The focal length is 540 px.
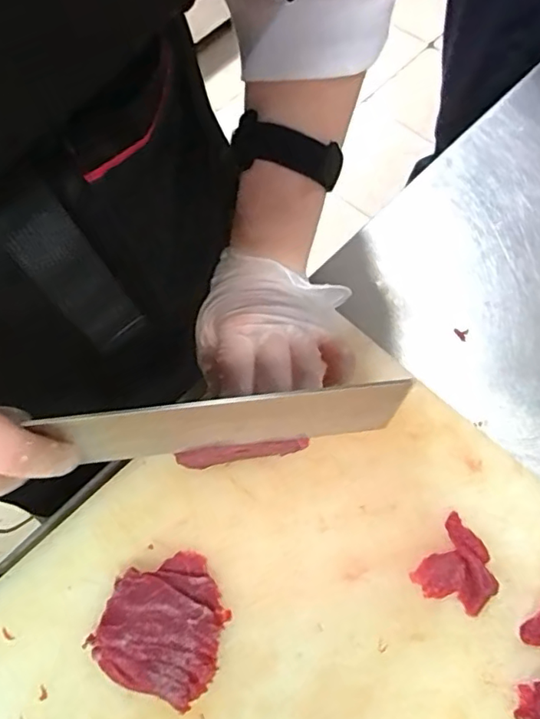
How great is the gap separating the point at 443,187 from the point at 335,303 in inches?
7.06

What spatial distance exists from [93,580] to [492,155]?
448 millimetres

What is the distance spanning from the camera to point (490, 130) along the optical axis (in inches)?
18.69

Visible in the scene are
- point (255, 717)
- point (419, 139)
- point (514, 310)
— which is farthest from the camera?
point (419, 139)

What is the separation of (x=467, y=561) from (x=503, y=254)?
244 millimetres

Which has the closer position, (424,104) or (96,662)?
(96,662)

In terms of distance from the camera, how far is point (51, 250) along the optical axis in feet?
0.86

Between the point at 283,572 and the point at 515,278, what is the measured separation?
278mm

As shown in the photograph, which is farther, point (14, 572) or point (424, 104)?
point (424, 104)

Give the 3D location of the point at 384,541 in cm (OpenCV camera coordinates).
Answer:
(6.6, 10.5, 31.2)

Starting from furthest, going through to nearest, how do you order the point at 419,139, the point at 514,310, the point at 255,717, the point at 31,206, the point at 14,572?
the point at 419,139
the point at 514,310
the point at 14,572
the point at 255,717
the point at 31,206

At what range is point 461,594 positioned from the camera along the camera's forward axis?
29.4 centimetres

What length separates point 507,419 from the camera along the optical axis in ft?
1.25

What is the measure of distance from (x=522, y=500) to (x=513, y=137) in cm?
32.0

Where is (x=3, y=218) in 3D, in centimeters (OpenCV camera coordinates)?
(-11.7, -6.2, 23.8)

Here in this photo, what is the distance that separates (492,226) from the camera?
1.436 feet

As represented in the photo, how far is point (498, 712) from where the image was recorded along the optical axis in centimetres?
27.3

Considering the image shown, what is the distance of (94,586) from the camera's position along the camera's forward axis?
1.030 ft

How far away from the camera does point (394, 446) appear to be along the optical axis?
13.11 inches

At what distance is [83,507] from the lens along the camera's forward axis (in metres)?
0.33

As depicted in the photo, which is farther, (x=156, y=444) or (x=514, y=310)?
(x=514, y=310)

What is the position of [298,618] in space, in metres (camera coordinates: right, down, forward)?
(0.016, 0.143, 0.301)

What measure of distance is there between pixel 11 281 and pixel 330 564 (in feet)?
0.74
